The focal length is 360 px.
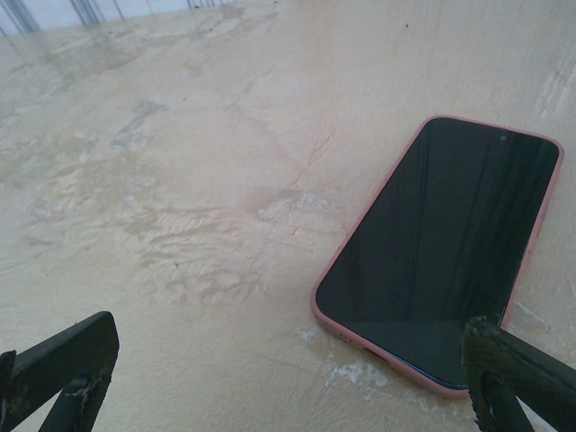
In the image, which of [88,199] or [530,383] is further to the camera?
[88,199]

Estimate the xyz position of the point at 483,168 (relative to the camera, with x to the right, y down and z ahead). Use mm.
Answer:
(104, -24, 184)

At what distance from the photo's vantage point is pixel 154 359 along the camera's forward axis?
0.523 ft

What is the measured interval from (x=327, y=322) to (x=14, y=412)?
0.362 feet

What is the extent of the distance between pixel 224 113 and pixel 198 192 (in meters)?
0.079

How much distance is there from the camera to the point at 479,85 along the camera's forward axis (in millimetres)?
244

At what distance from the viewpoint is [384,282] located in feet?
0.511

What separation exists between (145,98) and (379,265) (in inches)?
9.65

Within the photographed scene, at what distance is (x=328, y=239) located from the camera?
0.185 m

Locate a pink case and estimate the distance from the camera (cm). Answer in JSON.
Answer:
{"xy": [361, 346], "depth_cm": 14.4}

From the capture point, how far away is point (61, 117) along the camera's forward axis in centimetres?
30.2

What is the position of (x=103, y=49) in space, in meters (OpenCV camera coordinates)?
(-0.195, -0.176, 0.376)

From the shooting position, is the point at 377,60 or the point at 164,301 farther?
the point at 377,60

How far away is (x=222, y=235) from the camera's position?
19.7 cm

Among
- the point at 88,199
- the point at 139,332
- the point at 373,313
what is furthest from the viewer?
the point at 88,199

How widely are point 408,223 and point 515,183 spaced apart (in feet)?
0.192

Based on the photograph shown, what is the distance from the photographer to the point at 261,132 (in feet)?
0.813

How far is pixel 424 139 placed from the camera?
205 mm
